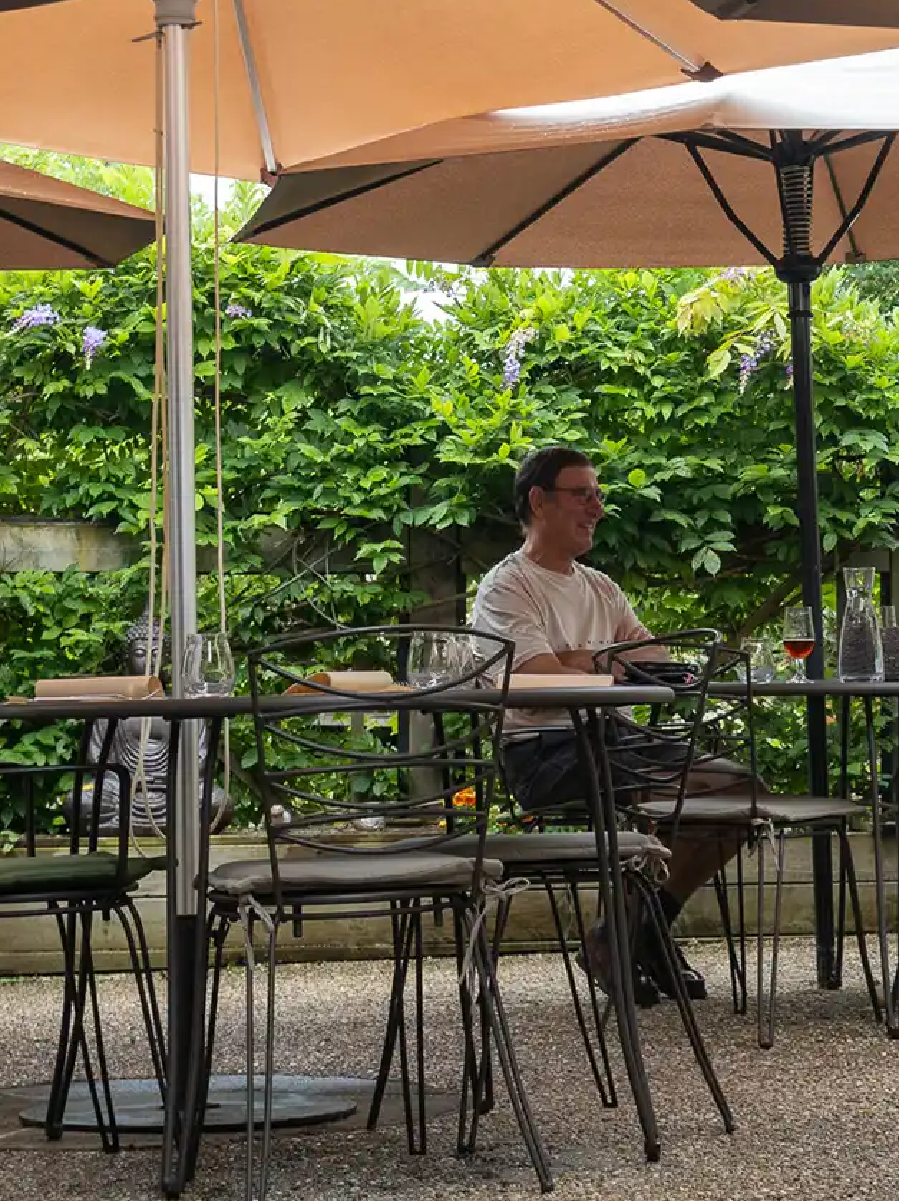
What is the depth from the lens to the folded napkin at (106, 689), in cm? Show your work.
Opposite edges: (33, 689), (163, 687)
Actual size across the view ~ 22.4 cm
Apparent size = sqrt((163 - 33)**2 + (689 - 687)**2) = 130 px
Focal length ~ 2430 px
Distance from the camera = focal length * actual size / apparent size = 2430 * 22.4 / 130 = 418.7 cm
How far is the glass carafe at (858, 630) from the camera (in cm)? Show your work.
Opposite edges: (859, 566), (858, 679)
Actual size across the view ~ 25.6 cm
Apparent size = sqrt((859 - 858)**2 + (679 - 566)**2) = 113 px
Distance from the camera = focal length * actual size / apparent size = 2430 * 25.6 / 113 = 550.5 cm
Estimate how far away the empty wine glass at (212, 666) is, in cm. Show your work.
Opposite edges: (208, 630), (208, 695)
Actual size across the view ~ 11.2 cm
Apparent size = 695 - 630 = 65 px
Distance from the camera = focal length * actual size / apparent size = 2430 * 11.2 / 65 = 418.7 cm
